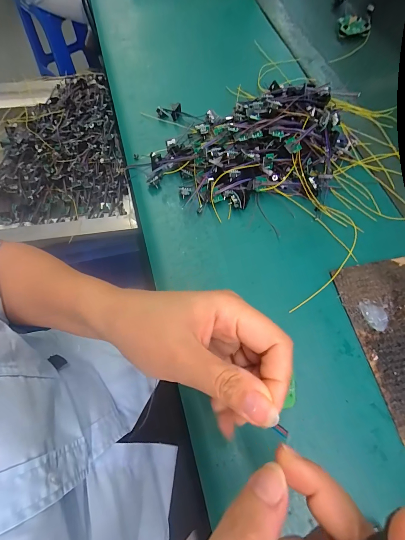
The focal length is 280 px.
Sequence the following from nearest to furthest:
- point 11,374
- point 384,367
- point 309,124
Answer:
point 11,374 < point 384,367 < point 309,124

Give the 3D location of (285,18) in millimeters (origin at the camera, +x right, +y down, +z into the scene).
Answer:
(150, -457, 500)

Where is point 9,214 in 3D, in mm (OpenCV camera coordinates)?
(-338, -97, 484)

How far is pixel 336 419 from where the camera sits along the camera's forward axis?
9.73 inches

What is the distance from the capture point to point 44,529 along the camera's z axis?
18.0cm

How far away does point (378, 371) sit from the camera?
0.262 meters

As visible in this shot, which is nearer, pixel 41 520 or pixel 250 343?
pixel 250 343

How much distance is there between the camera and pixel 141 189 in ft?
1.220

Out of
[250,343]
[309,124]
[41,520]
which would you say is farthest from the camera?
[309,124]

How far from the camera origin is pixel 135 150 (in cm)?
38.7

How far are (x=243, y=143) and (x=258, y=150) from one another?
0.067 feet

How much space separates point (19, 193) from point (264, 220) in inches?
17.49

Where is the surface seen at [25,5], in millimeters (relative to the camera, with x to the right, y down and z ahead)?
(-688, -1027, 1070)

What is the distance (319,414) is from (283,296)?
0.115 meters

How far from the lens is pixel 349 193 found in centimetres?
34.9

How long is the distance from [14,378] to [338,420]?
0.902ft

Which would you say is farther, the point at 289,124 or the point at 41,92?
the point at 41,92

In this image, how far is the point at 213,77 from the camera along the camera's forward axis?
0.546 m

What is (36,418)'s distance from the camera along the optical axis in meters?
0.215

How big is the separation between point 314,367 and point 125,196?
0.422 m

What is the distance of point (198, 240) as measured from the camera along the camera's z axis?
331mm

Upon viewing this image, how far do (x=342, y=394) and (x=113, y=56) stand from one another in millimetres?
608

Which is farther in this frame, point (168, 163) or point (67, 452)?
point (168, 163)
